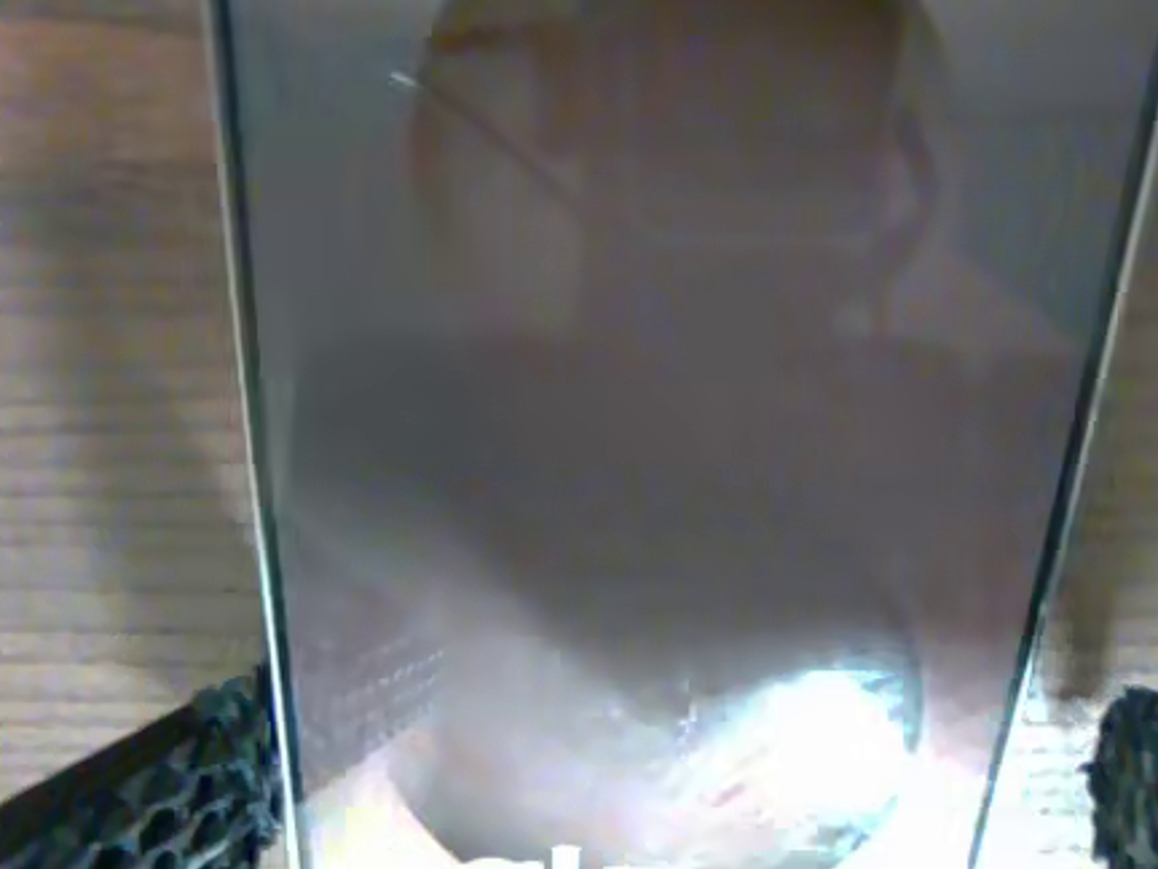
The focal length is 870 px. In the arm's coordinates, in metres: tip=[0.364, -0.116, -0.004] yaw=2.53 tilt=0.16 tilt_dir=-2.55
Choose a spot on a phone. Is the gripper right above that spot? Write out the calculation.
Phone: pixel (684, 207)
Going straight down, the gripper lands at: (685, 738)
Offset right in the picture ≈ 0.000 m
Offset up in the picture ≈ 0.056 m
Picture right, in the arm's axes = (cos(yaw), sin(yaw)) = (cos(2.53), sin(2.53)) = (-0.819, 0.574)
Picture up, in the arm's axes = (-sin(yaw), cos(yaw)) = (-0.574, -0.819)
Move = offset right · picture right + offset up · picture up = 0.000 · (-0.819, 0.574) + 0.056 · (-0.574, -0.819) = (-0.032, -0.046) m
Goal = tip + move = (0.364, -0.116) + (-0.032, -0.046) = (0.332, -0.162) m
Distance to move = √((-0.032)² + (-0.046)²) = 0.056 m
Lined up (within 0.02 m)? 0.056 ≥ 0.02, so no
